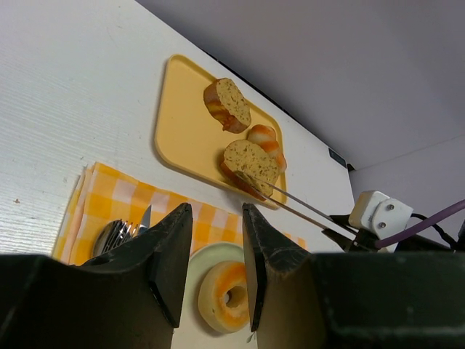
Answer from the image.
From the end effector fingertips to the seeded bread slice located at (225,102) it is forty centimetres.
Taken left-right from the claw, the yellow tray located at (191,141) is located five centimetres left.
Ignoring sideways offset, the yellow tray is ahead of the fingertips along the tool axis by twenty-six centimetres.
